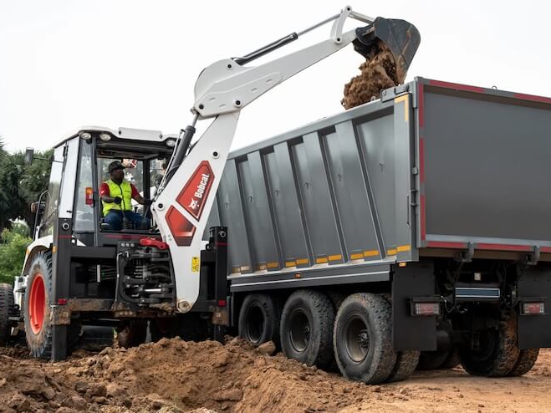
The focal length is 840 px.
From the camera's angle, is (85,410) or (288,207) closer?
(85,410)

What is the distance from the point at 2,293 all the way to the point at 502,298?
7.04 metres

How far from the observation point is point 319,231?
10650mm

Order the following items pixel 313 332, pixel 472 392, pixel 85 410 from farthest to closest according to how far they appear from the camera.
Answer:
pixel 313 332
pixel 472 392
pixel 85 410

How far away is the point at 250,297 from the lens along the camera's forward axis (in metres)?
12.4

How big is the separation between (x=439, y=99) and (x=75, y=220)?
15.2ft

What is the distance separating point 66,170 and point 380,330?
15.0ft

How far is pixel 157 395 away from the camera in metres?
8.25

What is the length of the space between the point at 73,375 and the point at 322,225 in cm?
361

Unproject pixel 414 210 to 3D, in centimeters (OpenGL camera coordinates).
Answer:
(146, -4, -884)

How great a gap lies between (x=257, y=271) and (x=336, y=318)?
101 inches

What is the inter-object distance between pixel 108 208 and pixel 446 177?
4244 millimetres

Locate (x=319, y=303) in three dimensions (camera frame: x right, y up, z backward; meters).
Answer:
(0.55, -1.20, -10.43)

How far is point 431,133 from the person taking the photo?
902cm

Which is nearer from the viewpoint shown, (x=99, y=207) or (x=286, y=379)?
(x=286, y=379)

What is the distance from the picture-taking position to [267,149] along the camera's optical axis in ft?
38.9

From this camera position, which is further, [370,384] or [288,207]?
[288,207]

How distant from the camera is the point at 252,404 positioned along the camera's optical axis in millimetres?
8414

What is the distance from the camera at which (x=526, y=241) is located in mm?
9554

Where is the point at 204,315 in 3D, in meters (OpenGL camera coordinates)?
(-0.90, -1.39, -10.72)

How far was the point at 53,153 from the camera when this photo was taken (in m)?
11.8

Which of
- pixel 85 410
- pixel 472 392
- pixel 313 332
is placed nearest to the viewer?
pixel 85 410

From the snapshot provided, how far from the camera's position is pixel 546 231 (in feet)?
31.9
